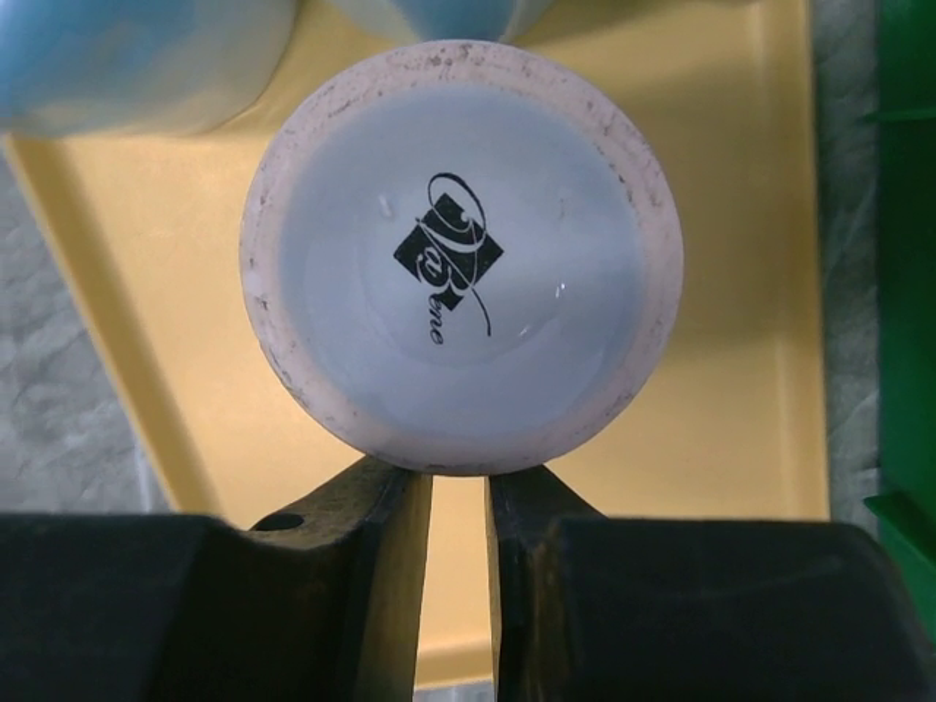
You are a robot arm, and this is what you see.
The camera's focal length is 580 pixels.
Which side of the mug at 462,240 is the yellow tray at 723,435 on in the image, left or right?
right
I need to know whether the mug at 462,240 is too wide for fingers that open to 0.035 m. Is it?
yes
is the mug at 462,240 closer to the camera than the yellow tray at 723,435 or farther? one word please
closer
